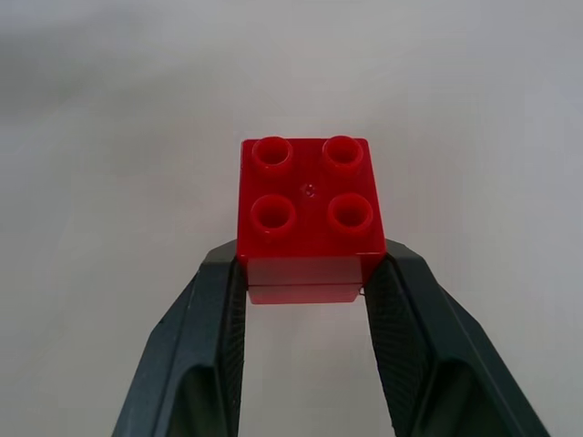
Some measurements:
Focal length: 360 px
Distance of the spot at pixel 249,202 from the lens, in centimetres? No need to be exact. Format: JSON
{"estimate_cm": 8}
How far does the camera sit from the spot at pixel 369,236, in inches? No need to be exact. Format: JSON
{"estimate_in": 3}
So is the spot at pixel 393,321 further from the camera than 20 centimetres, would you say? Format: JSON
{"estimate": false}
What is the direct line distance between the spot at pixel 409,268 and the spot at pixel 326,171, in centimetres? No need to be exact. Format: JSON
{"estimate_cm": 3}
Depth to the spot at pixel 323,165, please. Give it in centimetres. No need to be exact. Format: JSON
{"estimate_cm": 9}
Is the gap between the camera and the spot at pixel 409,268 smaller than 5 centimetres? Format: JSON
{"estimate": false}
